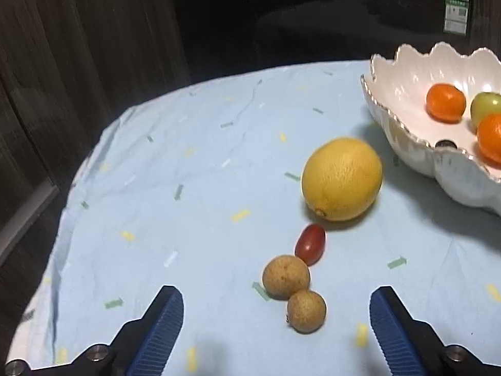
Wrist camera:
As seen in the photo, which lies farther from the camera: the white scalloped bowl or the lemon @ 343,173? The farther one is the white scalloped bowl.
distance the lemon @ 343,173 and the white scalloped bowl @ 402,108 Roughly 15.1 cm.
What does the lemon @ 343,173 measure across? I'd say 5.1 cm.
